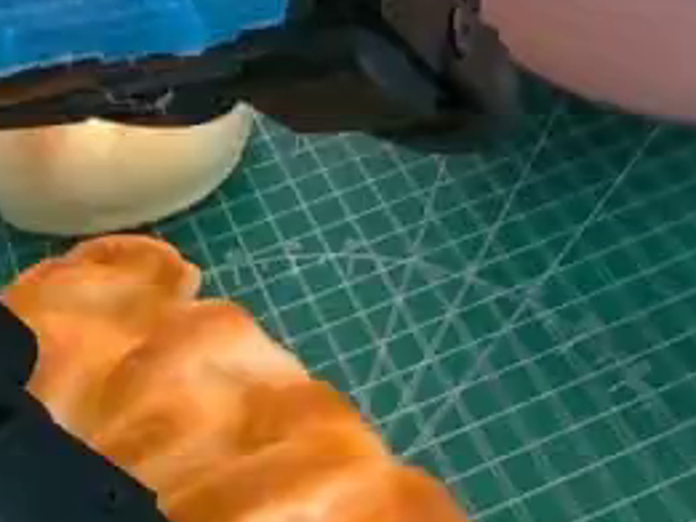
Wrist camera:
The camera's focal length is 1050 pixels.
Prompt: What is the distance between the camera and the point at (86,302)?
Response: Roughly 207 millimeters from the viewpoint.

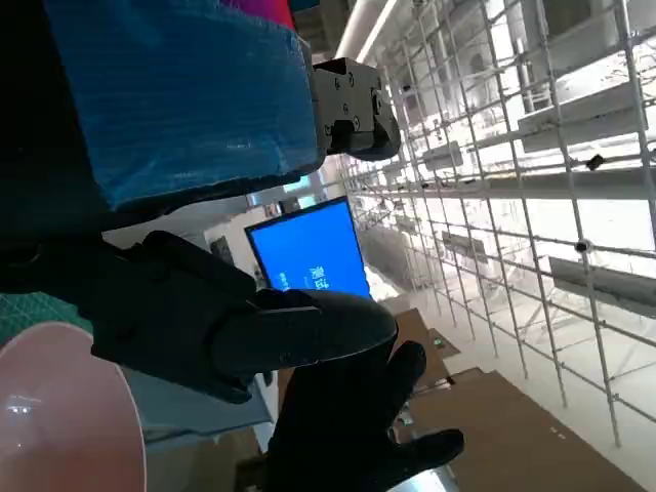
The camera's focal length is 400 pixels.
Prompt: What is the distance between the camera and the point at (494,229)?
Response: Roughly 4041 millimeters from the viewpoint.

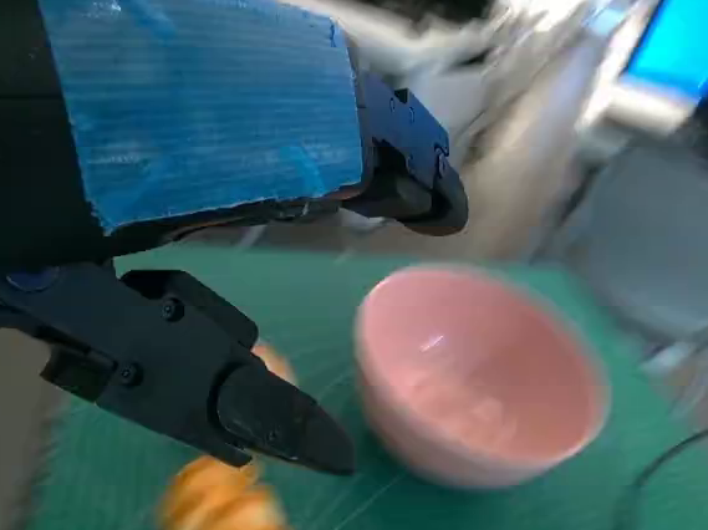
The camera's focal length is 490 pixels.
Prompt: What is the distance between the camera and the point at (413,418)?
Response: Roughly 307 millimeters from the viewpoint.

